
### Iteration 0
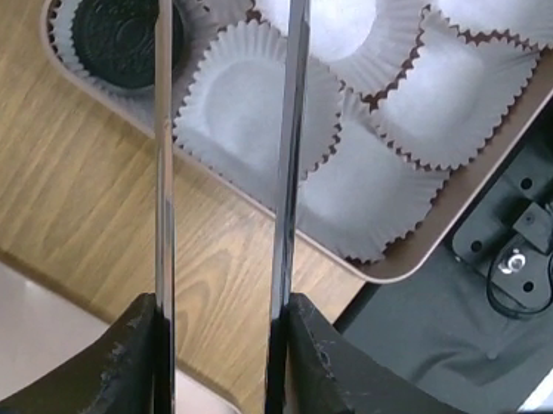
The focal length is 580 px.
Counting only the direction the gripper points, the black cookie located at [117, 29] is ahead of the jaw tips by 5.8in.

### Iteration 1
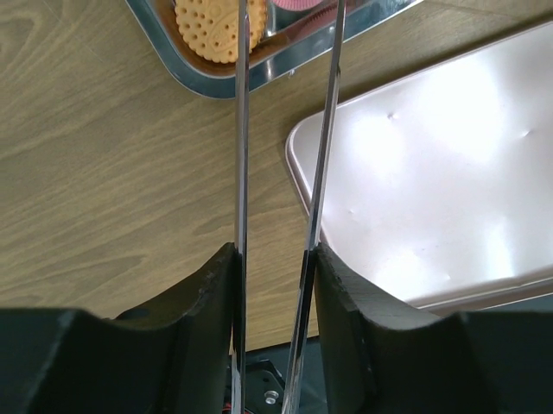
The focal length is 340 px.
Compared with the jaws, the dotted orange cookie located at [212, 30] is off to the left.

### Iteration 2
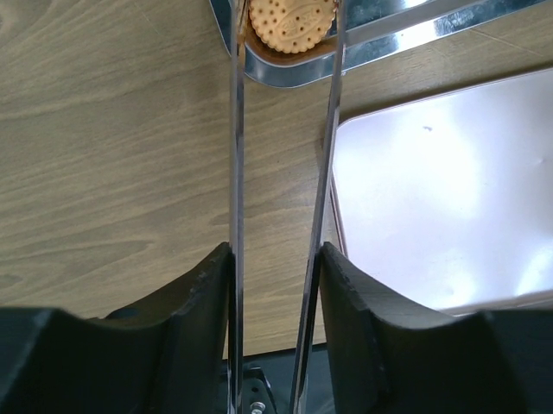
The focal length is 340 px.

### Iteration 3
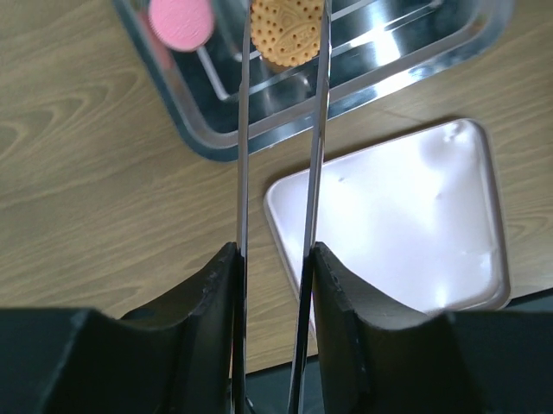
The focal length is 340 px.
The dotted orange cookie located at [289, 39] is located 5.0in from the end effector's fingertips.
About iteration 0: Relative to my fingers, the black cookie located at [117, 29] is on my left.

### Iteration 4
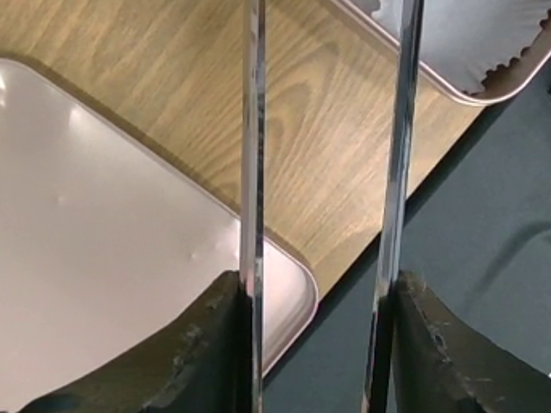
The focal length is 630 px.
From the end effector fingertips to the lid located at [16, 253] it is 7.8in.

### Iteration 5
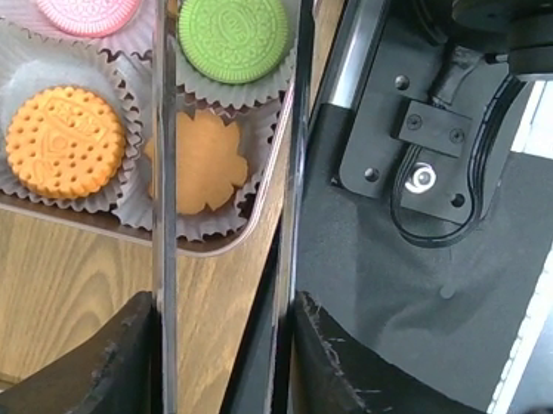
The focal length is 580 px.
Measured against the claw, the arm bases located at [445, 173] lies right.
